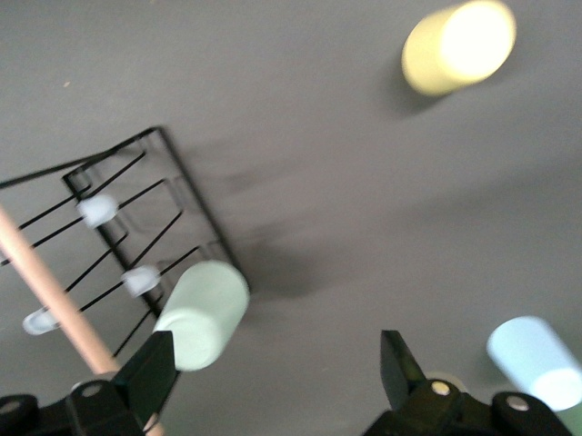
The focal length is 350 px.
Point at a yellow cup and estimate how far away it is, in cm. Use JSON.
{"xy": [459, 44], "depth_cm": 27.2}
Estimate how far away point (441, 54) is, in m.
0.282
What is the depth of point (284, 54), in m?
0.356
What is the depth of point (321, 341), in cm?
47.0
